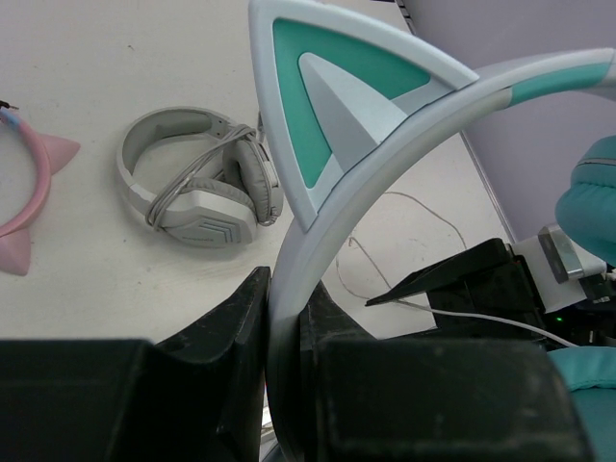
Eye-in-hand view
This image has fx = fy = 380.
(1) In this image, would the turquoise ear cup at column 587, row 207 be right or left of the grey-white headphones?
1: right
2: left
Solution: 1: right
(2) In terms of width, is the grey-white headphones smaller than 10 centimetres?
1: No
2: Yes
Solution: 1: No
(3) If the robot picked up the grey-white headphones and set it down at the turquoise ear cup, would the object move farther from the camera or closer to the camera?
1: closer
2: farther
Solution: 1: closer
